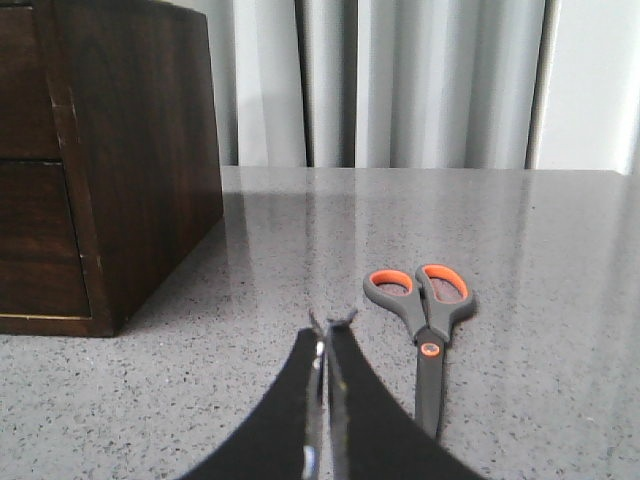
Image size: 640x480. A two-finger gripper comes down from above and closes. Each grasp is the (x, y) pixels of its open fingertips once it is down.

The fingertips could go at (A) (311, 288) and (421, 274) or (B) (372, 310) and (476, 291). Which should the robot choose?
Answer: B

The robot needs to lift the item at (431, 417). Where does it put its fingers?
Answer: [[379, 320], [497, 303]]

